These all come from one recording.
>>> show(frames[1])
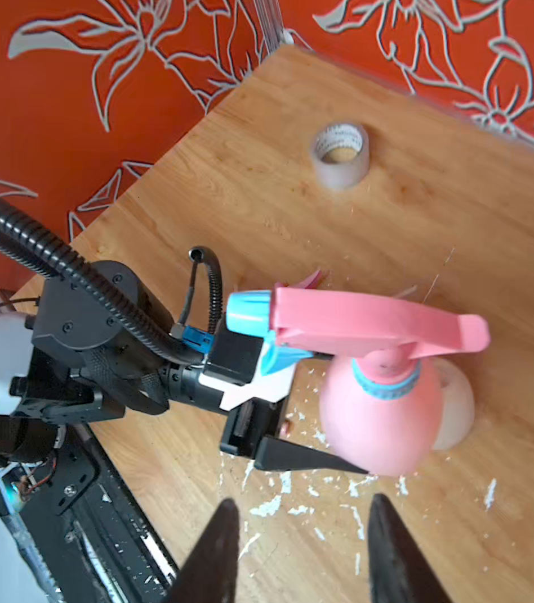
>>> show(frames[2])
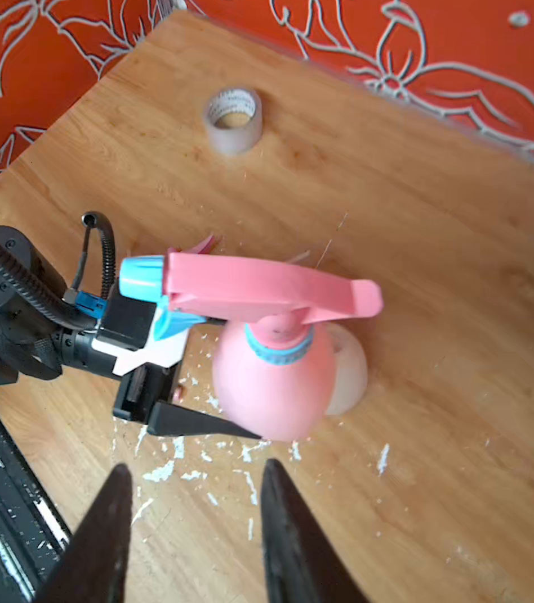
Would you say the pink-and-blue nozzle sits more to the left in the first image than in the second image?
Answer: no
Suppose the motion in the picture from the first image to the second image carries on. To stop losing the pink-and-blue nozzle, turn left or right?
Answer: left
